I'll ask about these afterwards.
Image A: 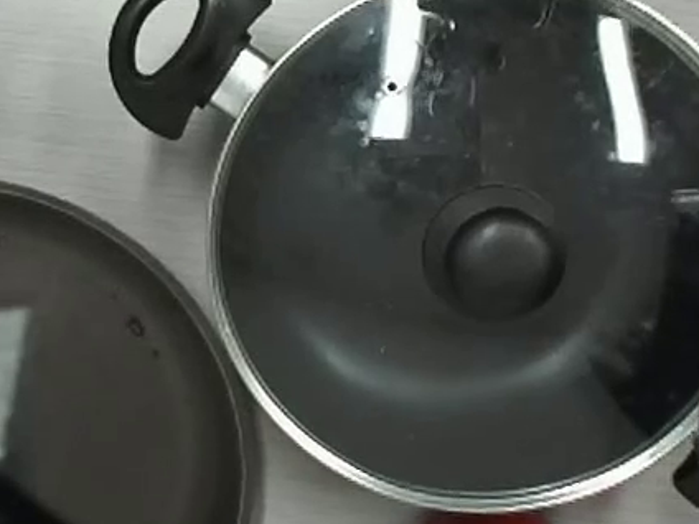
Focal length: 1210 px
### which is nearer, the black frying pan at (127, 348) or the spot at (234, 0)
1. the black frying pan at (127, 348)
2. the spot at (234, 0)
2

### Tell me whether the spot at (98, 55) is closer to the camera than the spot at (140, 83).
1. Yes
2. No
2

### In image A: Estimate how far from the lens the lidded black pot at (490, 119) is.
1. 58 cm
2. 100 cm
1

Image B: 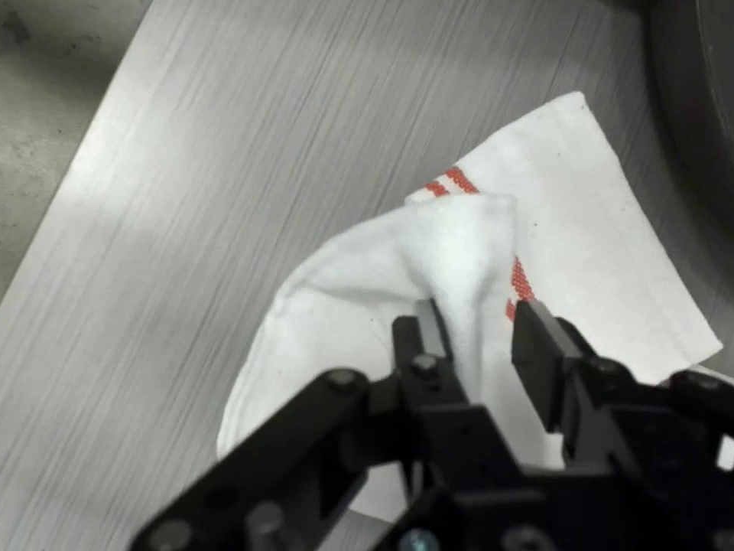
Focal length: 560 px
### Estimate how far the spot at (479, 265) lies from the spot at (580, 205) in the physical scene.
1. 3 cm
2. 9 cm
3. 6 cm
2

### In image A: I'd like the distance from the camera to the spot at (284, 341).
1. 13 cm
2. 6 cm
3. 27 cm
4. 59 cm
4

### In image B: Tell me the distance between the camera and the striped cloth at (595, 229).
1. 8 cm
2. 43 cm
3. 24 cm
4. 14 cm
3

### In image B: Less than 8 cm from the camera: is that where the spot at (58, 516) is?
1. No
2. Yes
1

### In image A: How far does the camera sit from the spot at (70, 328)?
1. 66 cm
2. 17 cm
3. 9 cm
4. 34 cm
1

